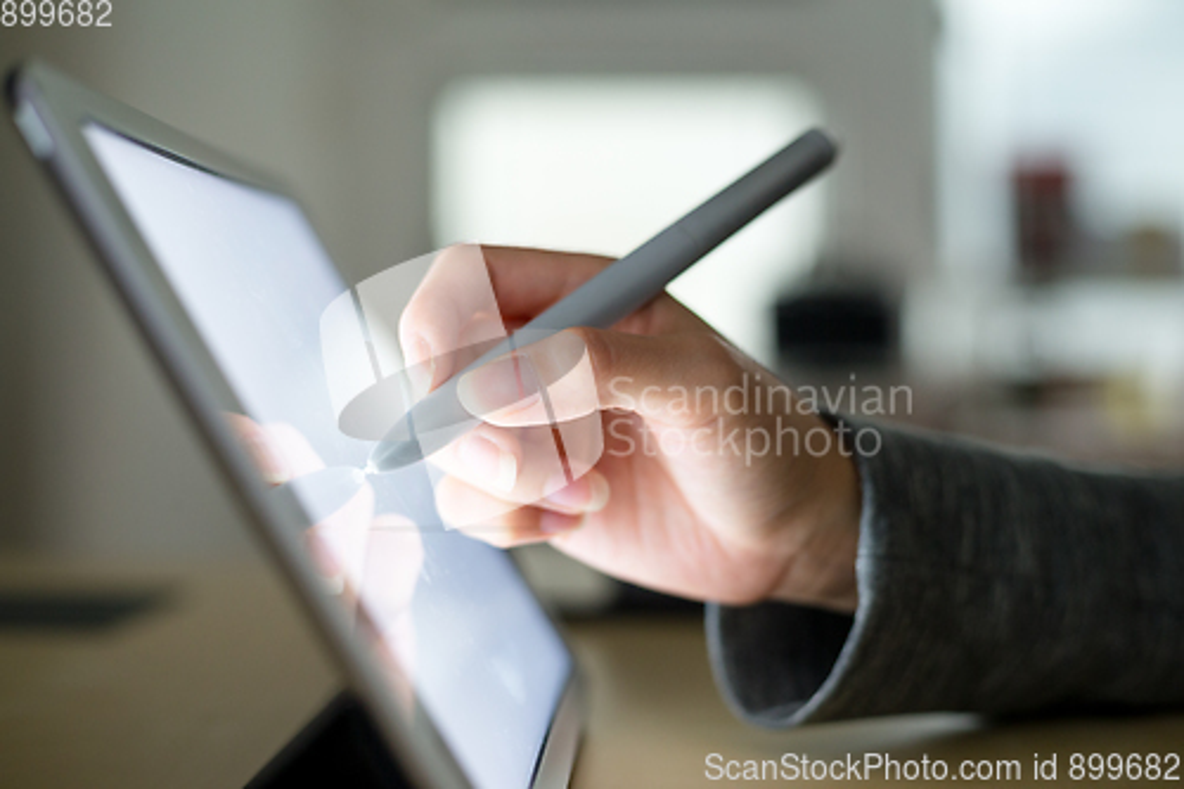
From the image, estimate how long the stylus pen @ [619, 285] really is. (in mm)
135
distance from camera to the stylus pen @ [619, 285]? (in mm)
355
